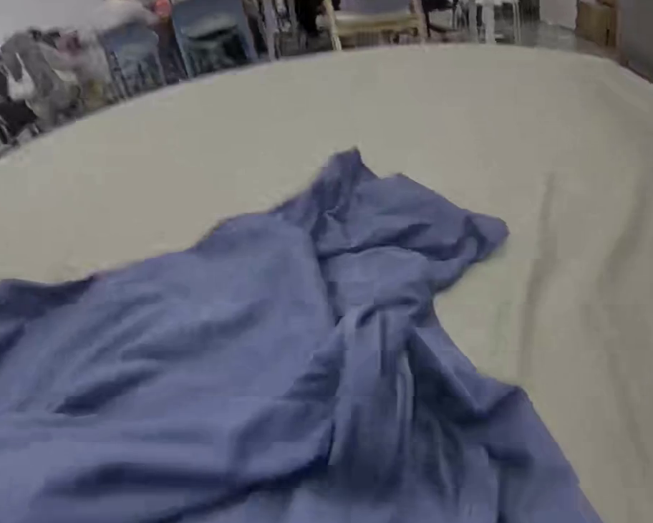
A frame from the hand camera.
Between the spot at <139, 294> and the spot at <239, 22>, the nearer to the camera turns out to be the spot at <139, 294>.
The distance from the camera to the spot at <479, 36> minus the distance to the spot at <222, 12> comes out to 1.02 m.
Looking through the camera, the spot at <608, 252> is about 0.27 m away.
